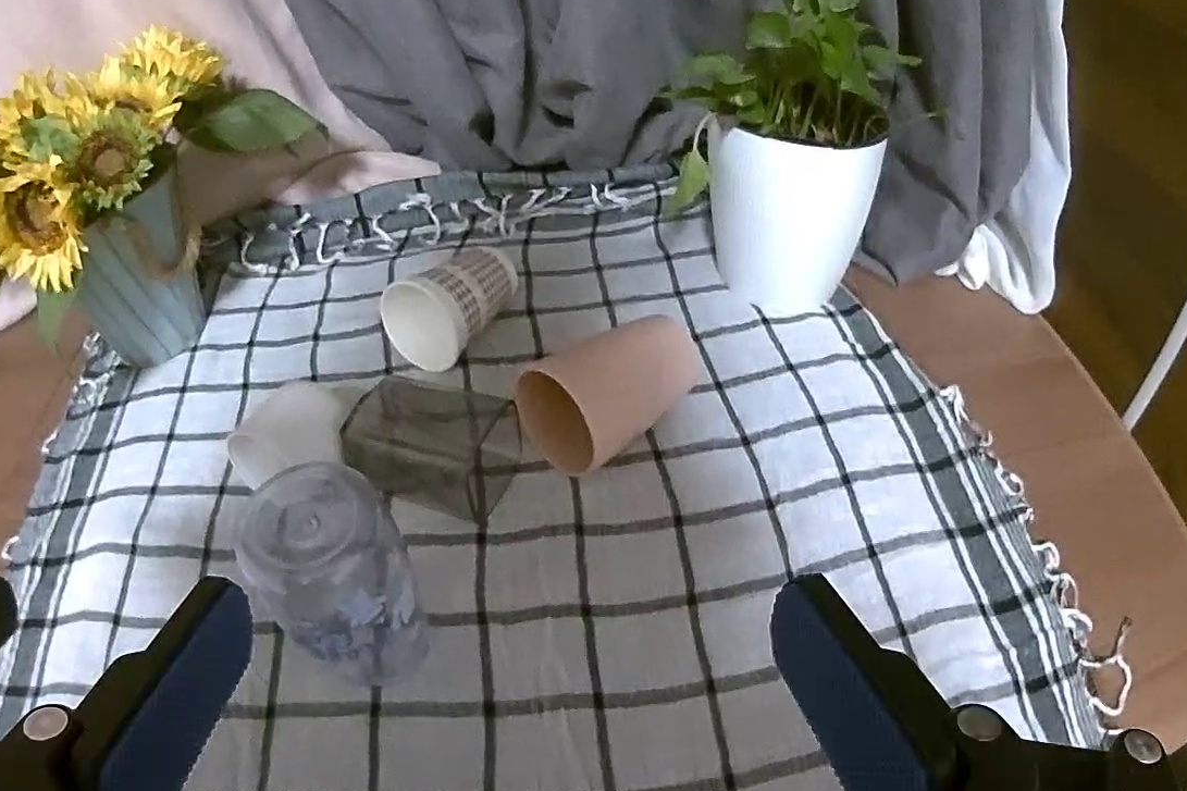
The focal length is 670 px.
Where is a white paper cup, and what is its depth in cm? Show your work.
Pixel: (431, 316)
Edge pixels: (399, 352), (488, 248)
Size in pixels = √((488 - 399)² + (352 - 248)²) = 137 px
Real size ≈ 10.4 cm
Depth = focal length · real size / size in pixels = 670 · 10.4 / 137 = 50.9 cm
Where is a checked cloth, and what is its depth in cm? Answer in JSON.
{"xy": [600, 781], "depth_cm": 27.8}
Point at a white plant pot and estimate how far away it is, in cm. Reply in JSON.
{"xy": [787, 202], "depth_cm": 42.9}
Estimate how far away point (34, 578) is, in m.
0.381
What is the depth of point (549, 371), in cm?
37.7
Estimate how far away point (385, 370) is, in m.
0.503
